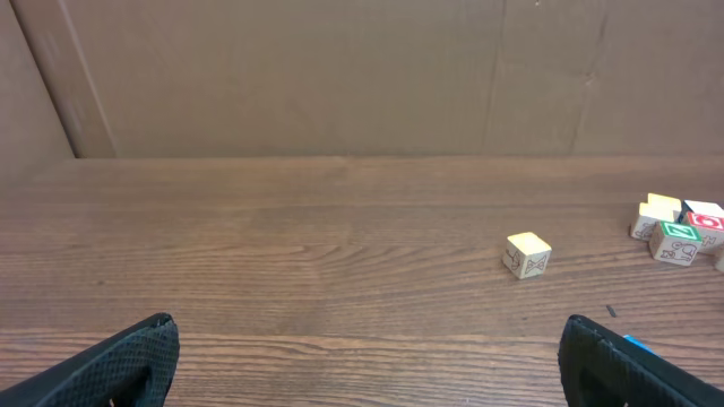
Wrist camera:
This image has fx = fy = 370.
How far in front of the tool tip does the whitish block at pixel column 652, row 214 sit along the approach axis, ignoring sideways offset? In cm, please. That'd be 26.5 cm.
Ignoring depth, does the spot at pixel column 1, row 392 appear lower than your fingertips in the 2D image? Yes.
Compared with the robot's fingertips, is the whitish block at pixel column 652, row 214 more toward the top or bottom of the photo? The whitish block at pixel column 652, row 214 is closer to the top edge than the robot's fingertips.
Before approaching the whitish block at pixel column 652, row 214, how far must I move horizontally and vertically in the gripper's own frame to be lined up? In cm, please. To line the gripper up with the whitish block at pixel column 652, row 214 in its own frame, it should move 30.0 cm to the right and 10.3 cm down.
